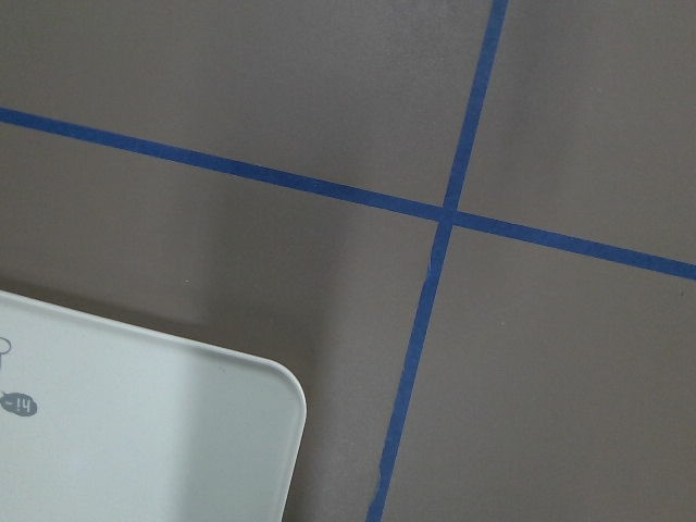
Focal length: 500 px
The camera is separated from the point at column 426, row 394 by 34.8 cm.
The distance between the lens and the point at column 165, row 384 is 35.3 cm.
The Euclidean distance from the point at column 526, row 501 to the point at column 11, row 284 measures 39.6 cm.
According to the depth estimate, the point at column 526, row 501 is 34.7 cm from the camera.
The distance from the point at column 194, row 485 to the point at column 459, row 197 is 27.5 cm.
